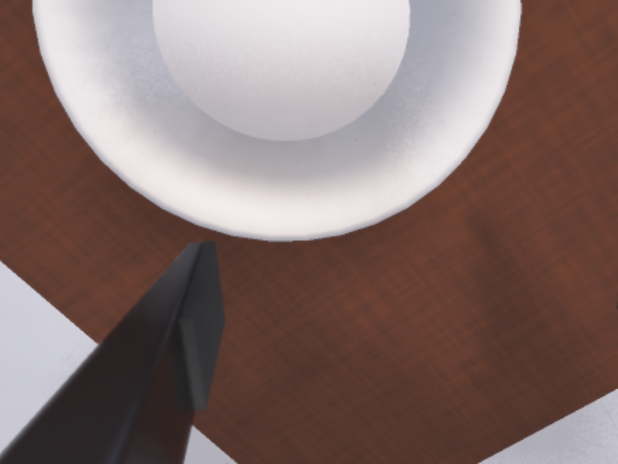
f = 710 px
From where this photo was taken, how far away is point 270,16? Answer in a sentence.
Answer: Its depth is about 235 millimetres.
what is distance of point 53,9 to the camera
Tell me briefly.
Answer: Depth: 223 millimetres.
Can you tell how far the plate at 277,37 is from the camera? Tell me briefly.
Answer: 239 millimetres, roughly.
Hey, which is nearer the camera, point 159,246 or point 89,45? Answer in a sentence.
Answer: It's point 89,45.
Measure the plate at 277,37 to point 195,31, straight line. Tell me briefly.
Answer: 27 millimetres or so.
Please tell me the depth of point 286,48 as seen from the camera. Answer in a sentence.
Answer: I'd estimate 241 millimetres.
What's the distance to point 195,31 from the camera position? Tell me briefly.
Answer: Roughly 238 millimetres.
